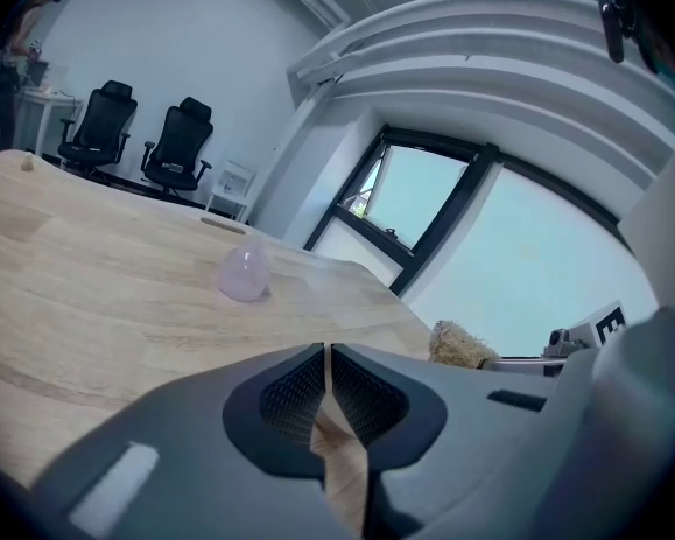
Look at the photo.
- Give the 3D distance separating the spot at (407, 209) and the spot at (264, 190).
[1] 3541 millimetres [2] 1595 millimetres [3] 2376 millimetres
- 2
- what is distance of the spot at (229, 117) to the camera
[1] 2866 millimetres [2] 6155 millimetres [3] 1334 millimetres
- 3
- Of the spot at (473, 341) and the spot at (299, 393), which has the smaller depth?
[1] the spot at (473, 341) [2] the spot at (299, 393)
- 2
- does the spot at (472, 321) sit further than 300 millimetres away from the lens
[1] Yes [2] No
- 1
- How much farther away does the spot at (264, 190) sit than the spot at (407, 209)?
[1] 526 millimetres [2] 1249 millimetres [3] 1923 millimetres [4] 811 millimetres
- 1
- How long would a straight line from the spot at (299, 393) to the spot at (473, 341) be?
[1] 182 millimetres [2] 773 millimetres [3] 1594 millimetres [4] 375 millimetres
- 1
- Kindly provide the distance between the spot at (403, 321) and the spot at (229, 117).
[1] 2435 millimetres [2] 3967 millimetres
- 1
- Camera-to-spot at (403, 321) range?
[1] 573 millimetres [2] 335 millimetres
- 1
